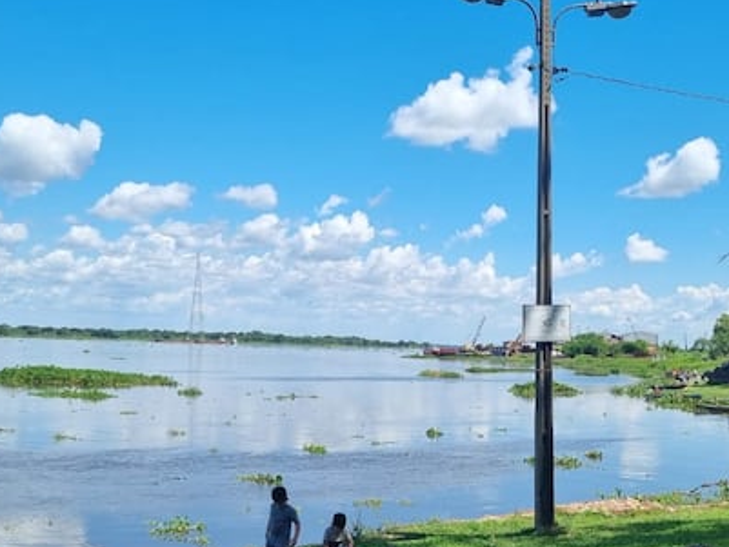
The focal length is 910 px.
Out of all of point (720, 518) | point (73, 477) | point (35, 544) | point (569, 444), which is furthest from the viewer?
point (569, 444)

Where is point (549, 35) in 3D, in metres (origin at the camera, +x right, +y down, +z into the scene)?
(2.94, -3.73, 14.50)

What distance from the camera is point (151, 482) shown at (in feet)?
96.8

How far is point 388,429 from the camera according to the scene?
159 feet

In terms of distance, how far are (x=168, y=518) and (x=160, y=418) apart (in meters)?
29.5

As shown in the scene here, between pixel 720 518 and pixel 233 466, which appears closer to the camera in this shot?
pixel 720 518

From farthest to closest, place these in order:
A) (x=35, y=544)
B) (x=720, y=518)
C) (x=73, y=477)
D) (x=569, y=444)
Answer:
1. (x=569, y=444)
2. (x=73, y=477)
3. (x=35, y=544)
4. (x=720, y=518)

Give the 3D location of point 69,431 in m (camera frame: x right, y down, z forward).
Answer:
(-14.19, 7.71, 44.24)

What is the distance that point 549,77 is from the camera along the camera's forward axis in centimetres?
1450

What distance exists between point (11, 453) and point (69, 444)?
3498 millimetres

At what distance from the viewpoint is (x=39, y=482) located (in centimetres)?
2909

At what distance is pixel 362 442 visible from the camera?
138 feet

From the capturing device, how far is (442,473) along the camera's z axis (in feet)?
104

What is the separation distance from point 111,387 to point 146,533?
59870 millimetres

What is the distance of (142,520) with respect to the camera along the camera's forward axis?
904 inches

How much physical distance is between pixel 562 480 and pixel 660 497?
8.50 m

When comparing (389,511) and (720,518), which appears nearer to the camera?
(720,518)

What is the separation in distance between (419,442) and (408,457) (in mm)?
5708

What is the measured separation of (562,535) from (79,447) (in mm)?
28504

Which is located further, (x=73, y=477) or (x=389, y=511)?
(x=73, y=477)

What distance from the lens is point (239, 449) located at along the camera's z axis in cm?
3906

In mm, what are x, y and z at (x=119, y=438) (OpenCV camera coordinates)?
(-11236, 7652, 41890)

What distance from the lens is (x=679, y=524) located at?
1421cm
